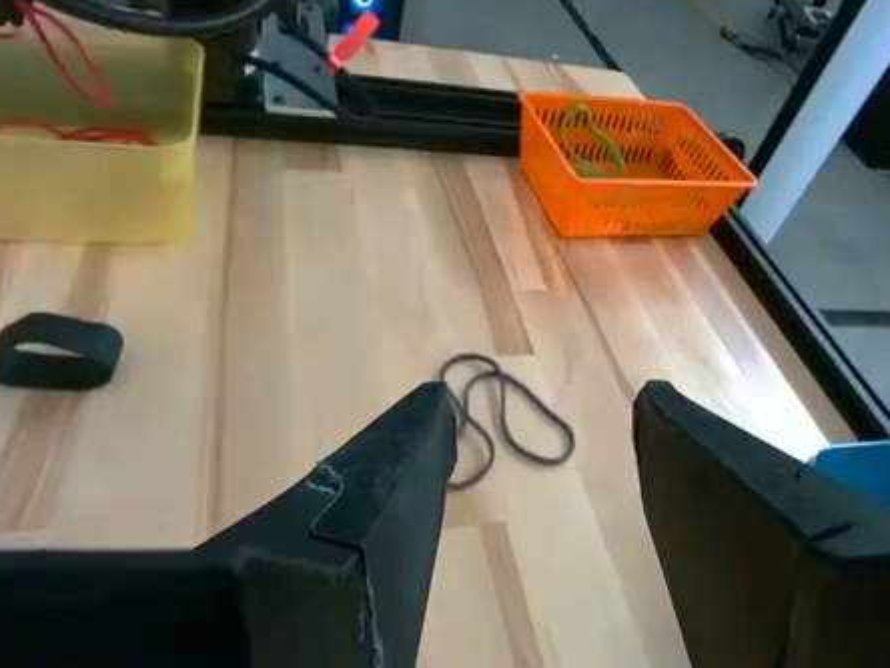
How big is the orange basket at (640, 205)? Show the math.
Real span ≈ 16.5 cm
Opposite edges: (522, 163), (752, 176)
Span in pixels = √((752 - 522)² + (176 - 163)²) = 230 px
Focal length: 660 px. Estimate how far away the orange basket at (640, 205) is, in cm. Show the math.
Depth = focal length · real span / span in pixels = 660 · 16.5 / 230 = 47.3 cm
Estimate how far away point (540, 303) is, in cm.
40.0
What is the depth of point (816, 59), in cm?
155.1
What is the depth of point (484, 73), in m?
0.610
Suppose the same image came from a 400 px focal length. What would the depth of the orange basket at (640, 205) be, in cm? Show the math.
Depth = focal length · real span / span in pixels = 400 · 16.5 / 230 = 28.7 cm
